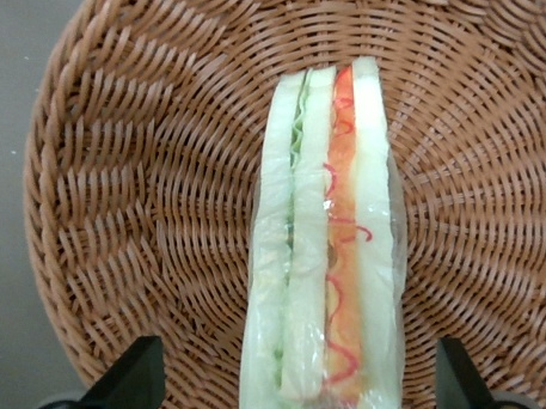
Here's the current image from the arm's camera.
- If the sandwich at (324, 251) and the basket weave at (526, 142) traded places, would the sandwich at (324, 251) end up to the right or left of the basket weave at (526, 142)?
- Right
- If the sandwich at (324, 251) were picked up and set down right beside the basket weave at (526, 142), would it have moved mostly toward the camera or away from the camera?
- Away from the camera
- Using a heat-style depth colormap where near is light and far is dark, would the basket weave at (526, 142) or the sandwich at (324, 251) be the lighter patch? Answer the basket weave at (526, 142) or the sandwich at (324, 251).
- The sandwich
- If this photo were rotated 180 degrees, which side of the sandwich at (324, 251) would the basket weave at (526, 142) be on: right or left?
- Left
